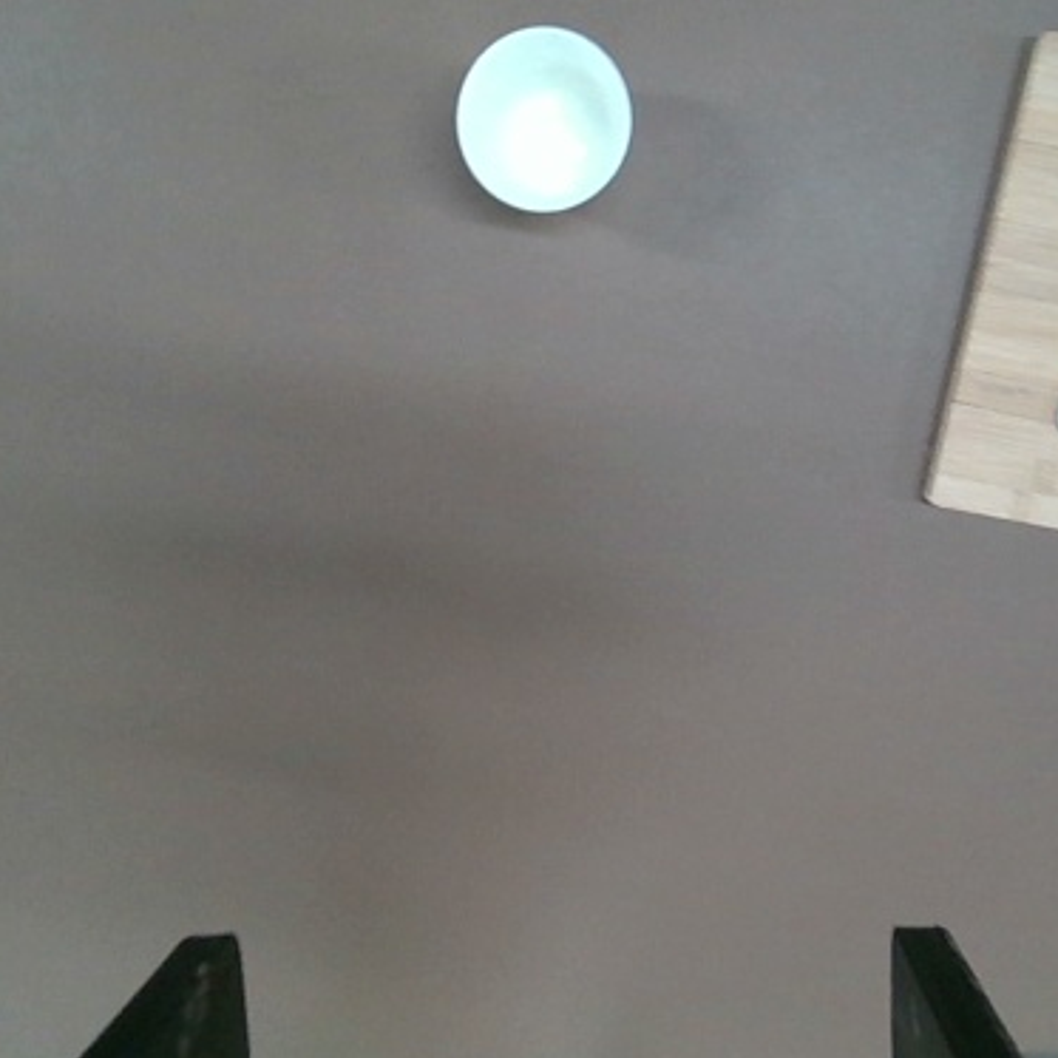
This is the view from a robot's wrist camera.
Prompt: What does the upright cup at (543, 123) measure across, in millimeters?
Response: 78 millimeters

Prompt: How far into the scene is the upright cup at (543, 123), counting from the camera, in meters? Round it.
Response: 0.53 meters

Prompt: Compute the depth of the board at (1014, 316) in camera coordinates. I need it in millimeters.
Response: 556 millimeters

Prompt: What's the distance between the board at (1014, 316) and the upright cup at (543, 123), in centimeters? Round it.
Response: 25 centimeters

